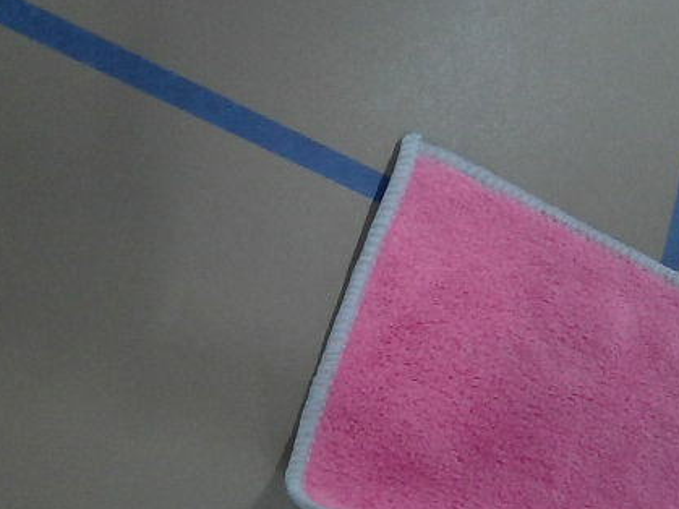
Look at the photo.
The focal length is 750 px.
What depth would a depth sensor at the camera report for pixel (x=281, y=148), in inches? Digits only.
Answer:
10.0
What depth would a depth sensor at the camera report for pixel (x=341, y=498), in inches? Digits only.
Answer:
9.6
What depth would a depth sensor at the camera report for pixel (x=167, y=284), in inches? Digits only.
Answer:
9.2
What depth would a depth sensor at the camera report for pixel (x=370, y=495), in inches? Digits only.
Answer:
9.8
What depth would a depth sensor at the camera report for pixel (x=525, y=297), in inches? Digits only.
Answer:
11.0
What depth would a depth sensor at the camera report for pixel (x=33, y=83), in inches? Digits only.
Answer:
8.9
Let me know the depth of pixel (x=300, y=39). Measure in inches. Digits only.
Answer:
10.2
